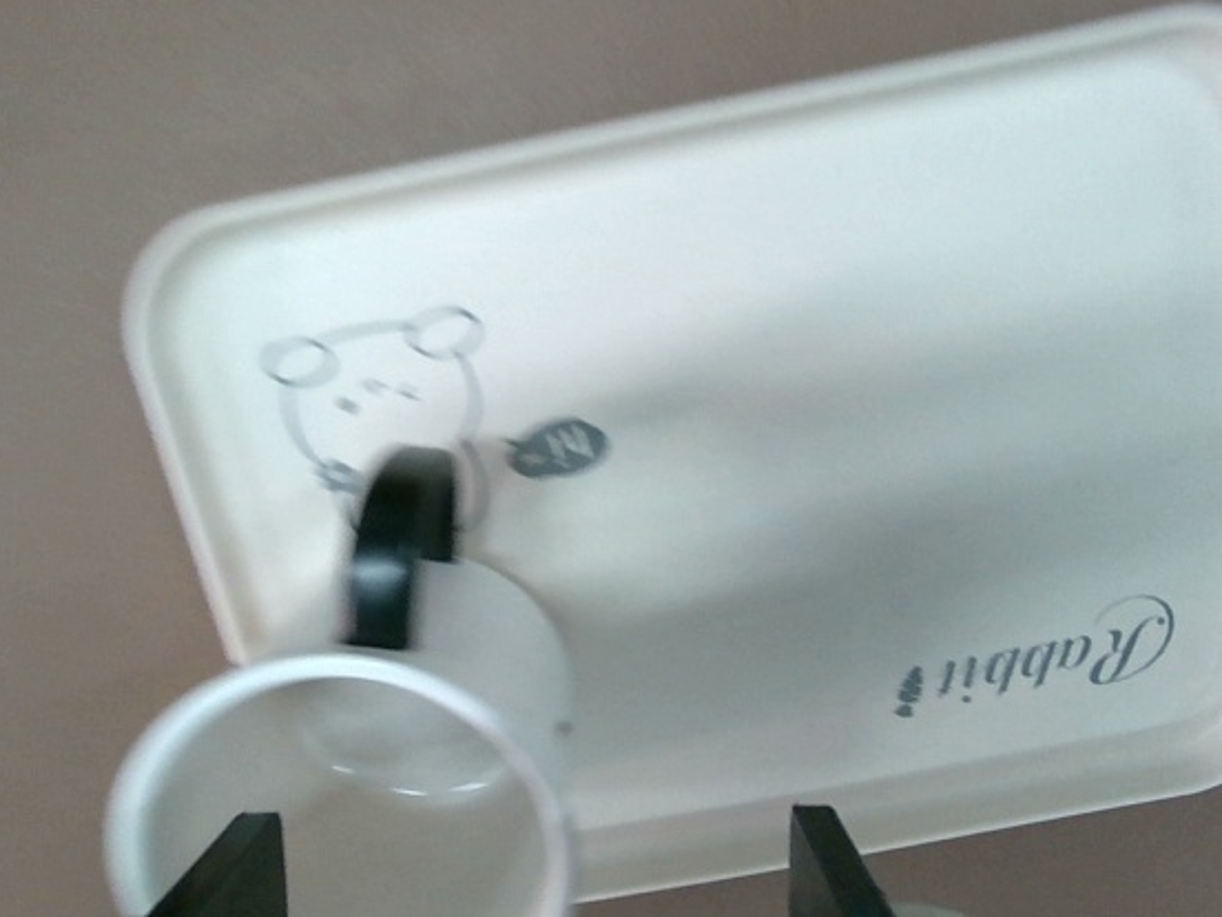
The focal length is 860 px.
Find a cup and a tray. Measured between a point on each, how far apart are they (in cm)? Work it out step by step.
Cup: at (408, 765), depth: about 26.1 cm
Tray: at (862, 399), depth: about 24.1 cm
Gap in the image plane: about 17.1 cm
Depth gap = 26.1 - 24.1 = 2.0 cm
Total distance = sqrt(gap in the image plane^2 + depth gap^2) = sqrt(17.1^2 + 2.0^2) = 17.2 cm
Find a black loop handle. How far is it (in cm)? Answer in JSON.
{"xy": [408, 510], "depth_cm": 18.2}
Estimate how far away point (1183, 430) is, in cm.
24.5
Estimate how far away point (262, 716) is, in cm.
22.3
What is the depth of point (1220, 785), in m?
0.274
